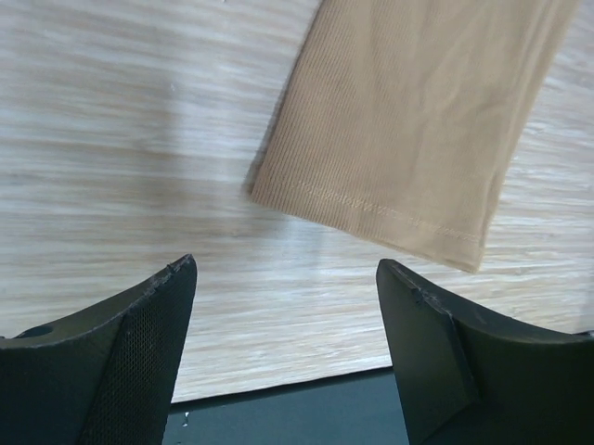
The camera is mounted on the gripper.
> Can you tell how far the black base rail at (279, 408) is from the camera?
8.3 inches
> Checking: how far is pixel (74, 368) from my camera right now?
2.5 inches
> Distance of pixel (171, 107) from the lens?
6.1 inches
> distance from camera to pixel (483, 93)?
8.6 inches
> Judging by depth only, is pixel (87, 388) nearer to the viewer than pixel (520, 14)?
Yes
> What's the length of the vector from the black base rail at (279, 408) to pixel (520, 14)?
10.8 inches
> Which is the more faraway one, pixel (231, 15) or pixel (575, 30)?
Pixel (575, 30)
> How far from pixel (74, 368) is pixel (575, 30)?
12.6 inches
